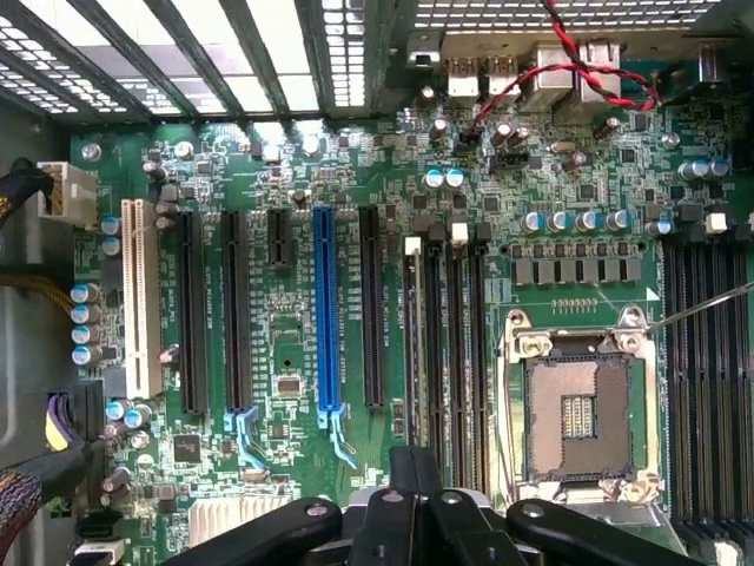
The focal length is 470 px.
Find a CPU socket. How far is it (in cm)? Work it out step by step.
Location: (580, 414)
Endpoints: (498, 409), (657, 403)
Apparent size = √((657 − 498)² + (409 − 403)²) = 159 px
Physical size ≈ 7.7 cm
Distance = focal length × physical size / apparent size = 470 × 7.7 / 159 = 22.8 cm
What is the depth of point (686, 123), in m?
0.221
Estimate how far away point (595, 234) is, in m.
0.219
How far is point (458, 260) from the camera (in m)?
0.211
